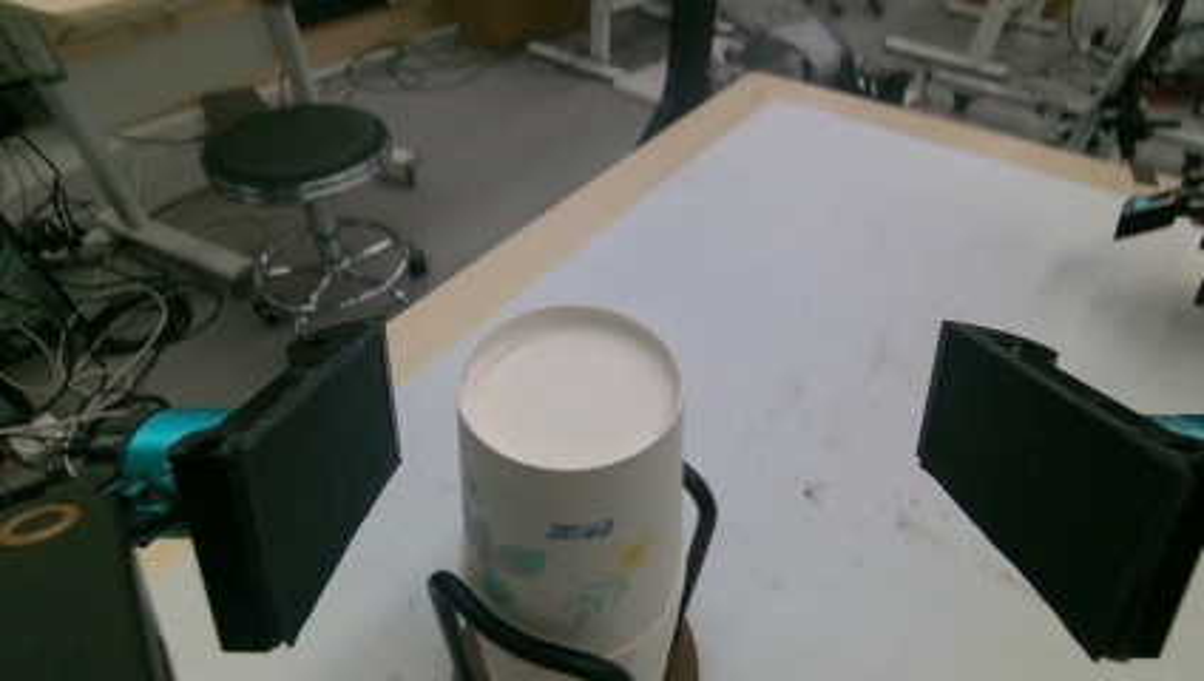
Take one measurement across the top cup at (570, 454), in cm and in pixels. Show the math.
Real span ≈ 8.9 cm
Edges: (570, 307), (570, 645)
Span in the image = 645 - 307 = 338 px
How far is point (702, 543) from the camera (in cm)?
21.6
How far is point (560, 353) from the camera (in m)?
0.153
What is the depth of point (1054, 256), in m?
0.513
